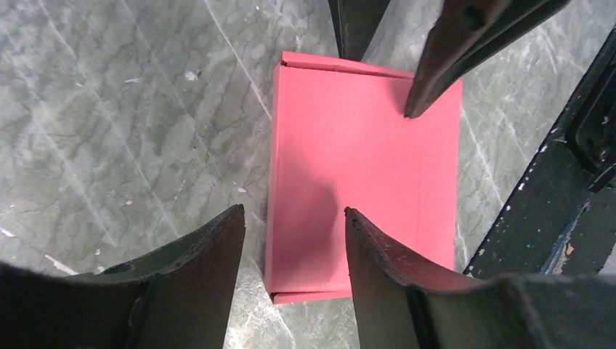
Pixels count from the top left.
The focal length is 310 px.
how far apart the surface at (492, 219) and the surface at (431, 206)
Measure in metres. Answer in a sentence. From the surface at (492, 219) to the surface at (431, 206) it is 0.092 m.
Do you think the surface at (36, 161) or the surface at (473, 254) is closer to the camera? Answer in a sentence. Measured from the camera, the closer of the surface at (36, 161) and the surface at (473, 254) is the surface at (36, 161).
The surface at (495, 240) is it farther from camera than the surface at (334, 321)? Return a boolean. true
Would you say the surface at (320, 182) sits under 0.32 m away from the camera? Return a boolean. true
is the surface at (431, 206) behind the surface at (492, 219) depth-wise
Return a boolean. false
Straight-line distance, the surface at (495, 240) to the surface at (36, 161) (metres)? Answer in a sentence. As the crow flies, the surface at (495, 240) to the surface at (36, 161) is 0.292 m.
